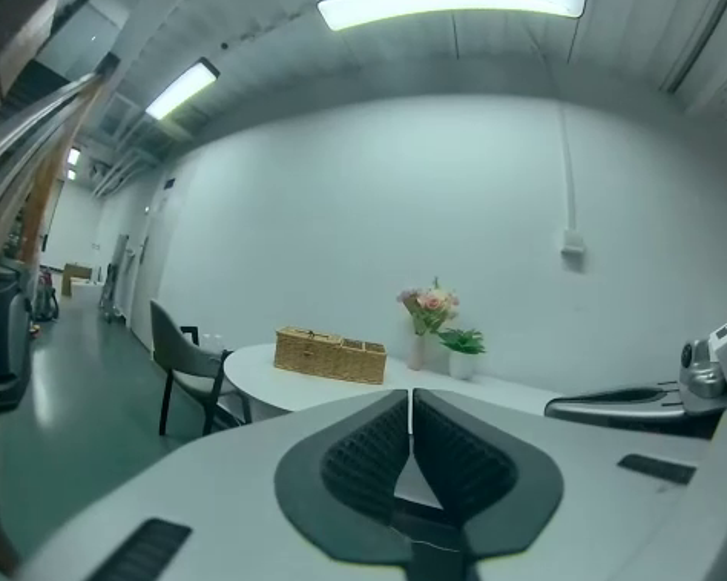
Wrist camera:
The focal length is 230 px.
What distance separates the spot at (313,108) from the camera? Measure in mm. 1448 millimeters
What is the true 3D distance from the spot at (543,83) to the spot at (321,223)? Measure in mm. 1542 millimeters
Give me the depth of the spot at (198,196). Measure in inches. 75.7 inches
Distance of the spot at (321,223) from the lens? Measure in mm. 1249 millimeters
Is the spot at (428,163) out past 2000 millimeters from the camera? no
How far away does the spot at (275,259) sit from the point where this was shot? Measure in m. 1.360 meters
